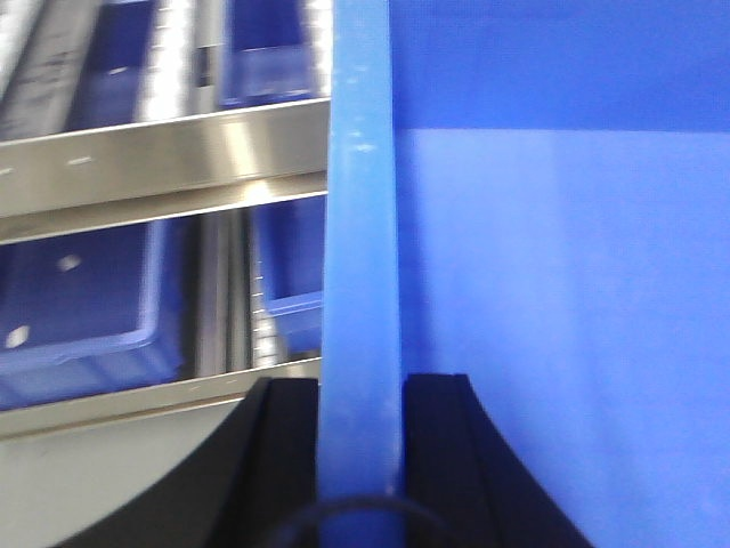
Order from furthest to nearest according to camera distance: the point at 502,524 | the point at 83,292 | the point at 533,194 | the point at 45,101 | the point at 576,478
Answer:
the point at 83,292 → the point at 45,101 → the point at 533,194 → the point at 576,478 → the point at 502,524

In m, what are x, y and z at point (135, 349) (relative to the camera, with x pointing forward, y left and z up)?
(0.789, 0.295, -0.139)

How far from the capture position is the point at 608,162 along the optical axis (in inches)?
12.57

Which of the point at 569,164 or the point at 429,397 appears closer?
the point at 429,397

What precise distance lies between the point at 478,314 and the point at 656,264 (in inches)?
4.00

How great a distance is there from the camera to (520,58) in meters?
0.282

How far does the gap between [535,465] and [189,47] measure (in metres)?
0.431

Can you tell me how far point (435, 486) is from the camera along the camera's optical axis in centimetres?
8.2

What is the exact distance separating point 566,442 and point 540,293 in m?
0.074

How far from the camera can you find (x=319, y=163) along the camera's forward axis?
0.462 m

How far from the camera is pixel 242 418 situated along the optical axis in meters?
0.095

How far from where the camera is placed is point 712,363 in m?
0.293

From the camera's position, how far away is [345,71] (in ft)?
0.468

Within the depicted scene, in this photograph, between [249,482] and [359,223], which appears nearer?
[249,482]

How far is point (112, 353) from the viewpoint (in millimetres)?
790

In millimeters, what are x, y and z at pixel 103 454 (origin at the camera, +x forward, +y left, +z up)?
(1065, 455, -382)

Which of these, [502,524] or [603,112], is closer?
[502,524]

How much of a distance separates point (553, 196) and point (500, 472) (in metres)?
0.248

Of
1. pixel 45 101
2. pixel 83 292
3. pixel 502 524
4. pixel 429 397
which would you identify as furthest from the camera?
pixel 83 292

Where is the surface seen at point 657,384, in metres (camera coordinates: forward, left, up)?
(0.276, -0.149, -0.065)

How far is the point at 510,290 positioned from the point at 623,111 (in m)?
0.111

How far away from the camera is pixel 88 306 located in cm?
89.2

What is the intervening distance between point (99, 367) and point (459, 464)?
33.02 inches
